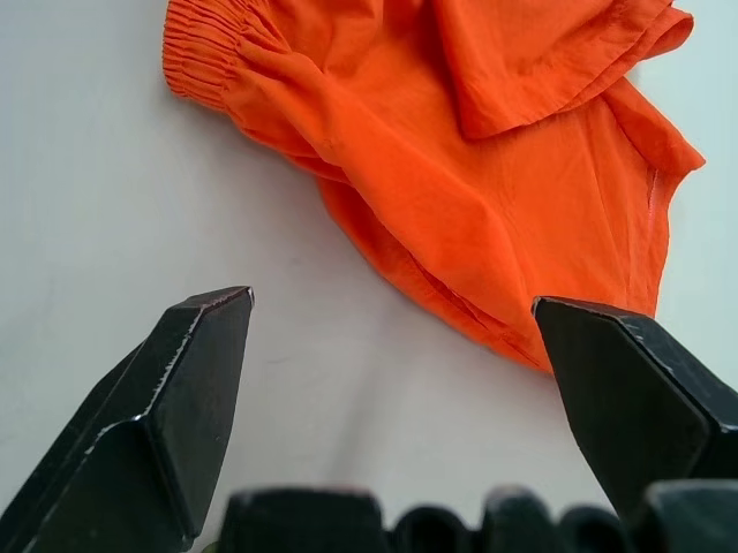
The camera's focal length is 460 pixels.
Query: So how far away from us is the spot at (610, 243) in this picture (meters)?
Result: 0.244
Query: How far does the shorts located at (484, 149) sit from the spot at (509, 86) (meters)?
Result: 0.031
Query: Okay, the spot at (544, 27) versus the spot at (213, 432): which one's closer to the camera?
Result: spot at (213, 432)
Query: What's the distance to the spot at (509, 86) from the camera position (meters)?
Result: 0.215
Query: If I drew a straight line from the spot at (544, 27) to the spot at (396, 338), how long would it be (meters)?
Result: 0.170
Query: Could you estimate how far the shorts located at (484, 149) is from the camera (meters)?
Result: 0.219
Query: what depth is the spot at (336, 128) at
(Unit: meters)
Result: 0.145
Query: Distance of the spot at (396, 338) from the lens (meters)?
Result: 0.195
